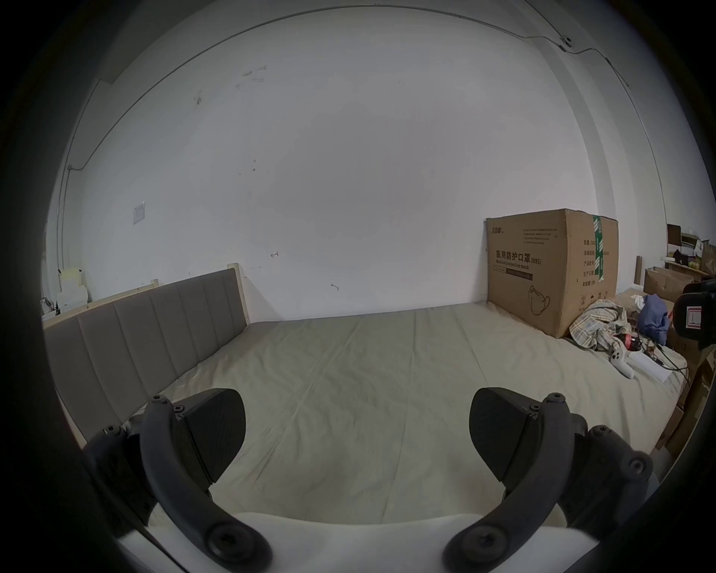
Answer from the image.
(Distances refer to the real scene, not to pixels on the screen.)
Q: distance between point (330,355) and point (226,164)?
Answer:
131.8 centimeters.
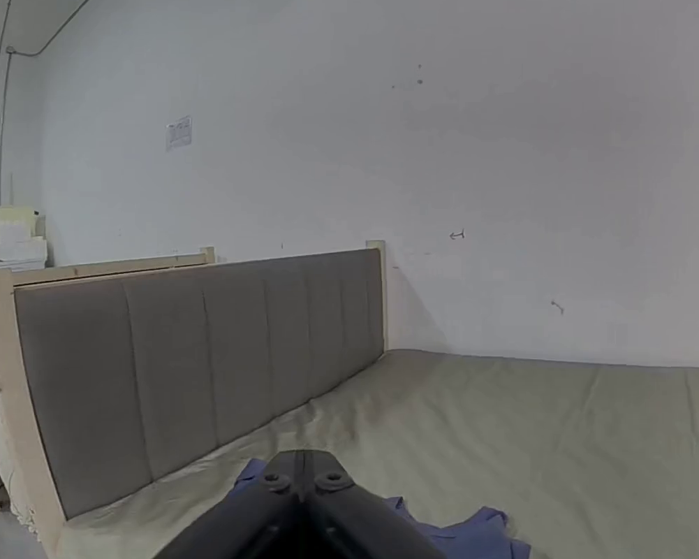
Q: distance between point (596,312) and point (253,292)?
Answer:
101.4 centimeters.
